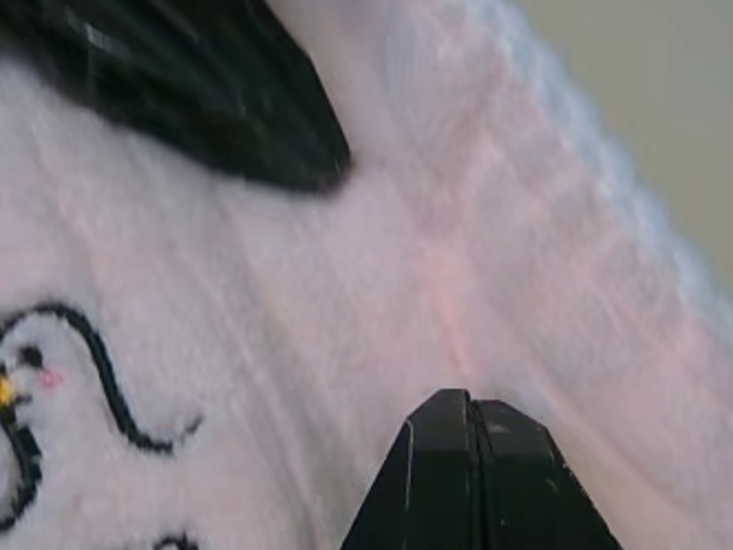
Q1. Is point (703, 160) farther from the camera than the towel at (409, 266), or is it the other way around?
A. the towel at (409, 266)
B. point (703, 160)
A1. B.

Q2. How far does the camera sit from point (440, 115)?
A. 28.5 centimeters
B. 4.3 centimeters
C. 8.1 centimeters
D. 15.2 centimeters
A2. D.

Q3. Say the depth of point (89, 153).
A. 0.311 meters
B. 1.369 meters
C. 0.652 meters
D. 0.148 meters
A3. D.

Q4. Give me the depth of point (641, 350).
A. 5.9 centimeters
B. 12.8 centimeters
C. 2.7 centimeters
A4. B.

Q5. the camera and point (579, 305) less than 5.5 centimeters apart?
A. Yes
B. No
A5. B.

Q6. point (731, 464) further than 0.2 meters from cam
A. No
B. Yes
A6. A.

